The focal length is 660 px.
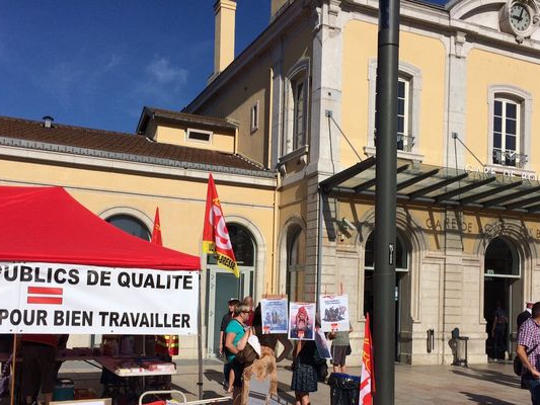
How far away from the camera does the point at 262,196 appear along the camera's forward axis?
58.1ft

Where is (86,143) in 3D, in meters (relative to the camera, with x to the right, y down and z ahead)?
(-4.94, -1.60, 17.93)

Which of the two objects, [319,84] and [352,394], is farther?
[319,84]

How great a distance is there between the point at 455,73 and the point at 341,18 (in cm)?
353

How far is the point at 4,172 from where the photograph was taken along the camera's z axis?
49.2 ft

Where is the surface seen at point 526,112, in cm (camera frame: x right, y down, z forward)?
(713, -250, 1833)

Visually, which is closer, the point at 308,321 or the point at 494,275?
the point at 308,321

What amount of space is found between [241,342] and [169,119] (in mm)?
13300

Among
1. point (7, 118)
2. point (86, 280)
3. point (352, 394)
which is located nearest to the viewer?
point (86, 280)

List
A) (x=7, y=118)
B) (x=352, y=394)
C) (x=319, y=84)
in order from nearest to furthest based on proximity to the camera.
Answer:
(x=352, y=394), (x=319, y=84), (x=7, y=118)

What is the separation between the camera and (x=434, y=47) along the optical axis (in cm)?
1721

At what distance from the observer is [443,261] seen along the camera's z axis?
16728 millimetres

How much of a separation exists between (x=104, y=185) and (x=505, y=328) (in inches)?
440

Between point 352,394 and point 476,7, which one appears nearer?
point 352,394

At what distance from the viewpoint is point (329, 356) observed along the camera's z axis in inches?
339

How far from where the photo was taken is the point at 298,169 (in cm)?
1679

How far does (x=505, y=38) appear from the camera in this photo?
1802cm

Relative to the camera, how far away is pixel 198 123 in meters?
20.6

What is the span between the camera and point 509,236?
17851mm

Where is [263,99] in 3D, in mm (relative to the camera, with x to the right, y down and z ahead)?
(-176, -2993, 19287)

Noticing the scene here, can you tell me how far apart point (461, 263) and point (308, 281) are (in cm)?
422

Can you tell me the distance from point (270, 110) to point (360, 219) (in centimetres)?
465

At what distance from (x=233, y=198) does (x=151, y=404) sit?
1066cm
